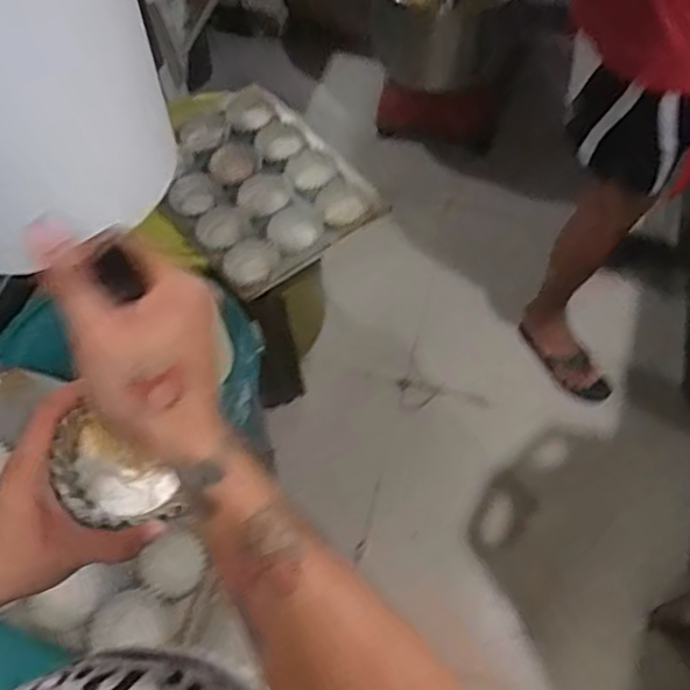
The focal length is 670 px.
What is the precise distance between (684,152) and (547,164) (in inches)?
28.82

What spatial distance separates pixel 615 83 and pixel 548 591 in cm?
97.8

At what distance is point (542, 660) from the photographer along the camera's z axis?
1.317 meters

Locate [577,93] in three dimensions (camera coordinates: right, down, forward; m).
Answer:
(0.395, -0.426, 1.140)

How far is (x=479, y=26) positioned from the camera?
1.658 meters

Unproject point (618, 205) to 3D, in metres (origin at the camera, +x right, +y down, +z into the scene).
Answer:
(0.502, -0.256, 1.233)

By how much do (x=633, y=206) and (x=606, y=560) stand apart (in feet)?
2.355

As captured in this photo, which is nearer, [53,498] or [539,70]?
[53,498]

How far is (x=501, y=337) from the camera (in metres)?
1.615

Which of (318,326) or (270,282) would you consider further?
(318,326)

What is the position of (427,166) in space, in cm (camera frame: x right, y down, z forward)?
(24.1, -52.4, 196.7)

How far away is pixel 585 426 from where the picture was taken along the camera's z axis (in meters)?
1.511

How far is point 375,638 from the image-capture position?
1.075ft

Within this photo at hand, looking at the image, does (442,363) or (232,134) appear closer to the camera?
(232,134)

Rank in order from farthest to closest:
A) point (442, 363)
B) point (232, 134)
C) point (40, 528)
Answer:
point (442, 363)
point (232, 134)
point (40, 528)

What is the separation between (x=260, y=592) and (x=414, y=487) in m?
1.200

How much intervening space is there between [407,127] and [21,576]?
5.654ft

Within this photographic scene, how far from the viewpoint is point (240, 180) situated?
4.094 ft

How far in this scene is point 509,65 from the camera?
69.56 inches

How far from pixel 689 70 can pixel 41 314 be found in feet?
3.433

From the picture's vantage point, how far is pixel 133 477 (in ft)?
1.562

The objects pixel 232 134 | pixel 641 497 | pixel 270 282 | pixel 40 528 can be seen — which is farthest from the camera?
pixel 641 497

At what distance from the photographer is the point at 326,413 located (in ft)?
5.249
